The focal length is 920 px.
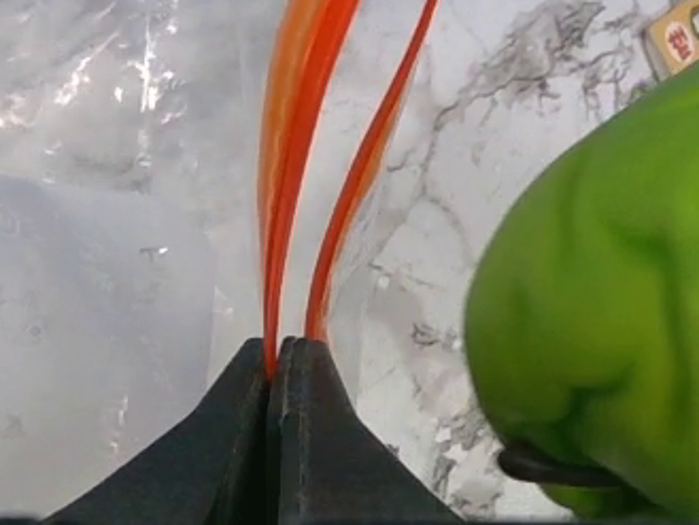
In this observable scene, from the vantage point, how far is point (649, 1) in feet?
1.58

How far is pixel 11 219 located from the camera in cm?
28.2

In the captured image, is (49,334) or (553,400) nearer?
(553,400)

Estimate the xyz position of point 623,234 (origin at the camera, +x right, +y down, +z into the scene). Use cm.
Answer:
(2.5, -0.3, 8.6)

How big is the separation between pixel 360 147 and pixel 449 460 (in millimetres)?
131

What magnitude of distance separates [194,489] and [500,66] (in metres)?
0.35

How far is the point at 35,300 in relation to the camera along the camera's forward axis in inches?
11.20

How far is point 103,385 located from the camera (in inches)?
11.60

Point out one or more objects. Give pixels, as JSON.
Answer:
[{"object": "zipper", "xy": [351, 1]}]

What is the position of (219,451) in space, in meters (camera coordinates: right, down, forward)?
(-0.013, 0.019, 0.095)

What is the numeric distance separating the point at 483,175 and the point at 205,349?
152 millimetres

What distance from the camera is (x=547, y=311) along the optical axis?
91 millimetres

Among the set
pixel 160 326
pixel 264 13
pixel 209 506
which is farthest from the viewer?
pixel 264 13

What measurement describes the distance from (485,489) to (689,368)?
1.045 ft

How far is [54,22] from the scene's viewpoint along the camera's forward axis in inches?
11.61

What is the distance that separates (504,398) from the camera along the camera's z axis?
0.10 m

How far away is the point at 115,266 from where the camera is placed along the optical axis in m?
0.30

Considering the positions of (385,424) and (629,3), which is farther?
(629,3)
